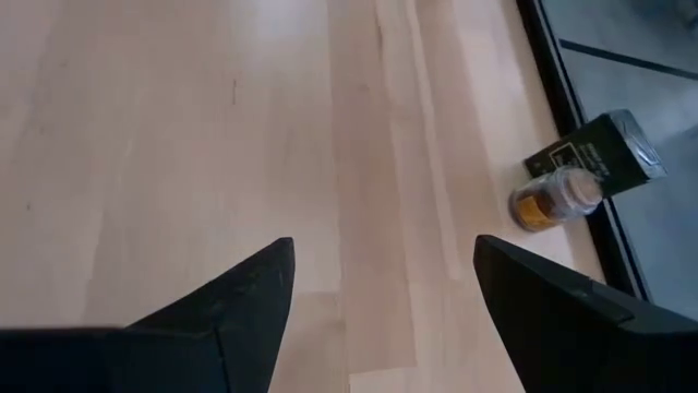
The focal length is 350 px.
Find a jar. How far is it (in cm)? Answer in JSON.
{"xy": [561, 197], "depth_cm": 25.9}
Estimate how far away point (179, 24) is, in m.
0.258
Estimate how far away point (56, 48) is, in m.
0.222
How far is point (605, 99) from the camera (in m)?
2.038
